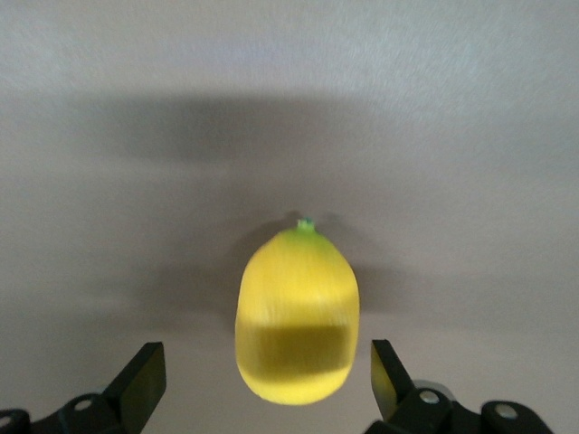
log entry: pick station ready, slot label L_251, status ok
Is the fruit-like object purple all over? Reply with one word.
No

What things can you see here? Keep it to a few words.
A lemon-like fruit, black gripper fingers, plain surface

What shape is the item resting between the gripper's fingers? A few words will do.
Rounded, elongated oval

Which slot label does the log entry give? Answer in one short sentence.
The slot label is L_251.

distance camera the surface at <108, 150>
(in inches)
approx. 7.1 inches

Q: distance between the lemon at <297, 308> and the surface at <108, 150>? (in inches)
approx. 5.0 inches

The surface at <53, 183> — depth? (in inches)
approx. 7.5 inches

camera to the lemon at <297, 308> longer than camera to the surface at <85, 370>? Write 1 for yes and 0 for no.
0

